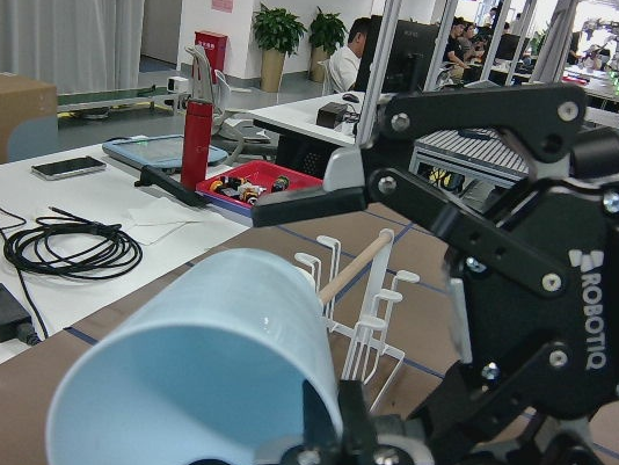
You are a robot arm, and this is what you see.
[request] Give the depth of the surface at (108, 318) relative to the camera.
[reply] approximately 70.9 centimetres
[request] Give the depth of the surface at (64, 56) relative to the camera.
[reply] approximately 392.9 centimetres
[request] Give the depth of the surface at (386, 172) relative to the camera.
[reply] approximately 16.6 centimetres
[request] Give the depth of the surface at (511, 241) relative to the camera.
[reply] approximately 16.6 centimetres
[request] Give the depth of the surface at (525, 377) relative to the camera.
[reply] approximately 17.8 centimetres
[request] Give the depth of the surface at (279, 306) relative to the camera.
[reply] approximately 14.9 centimetres
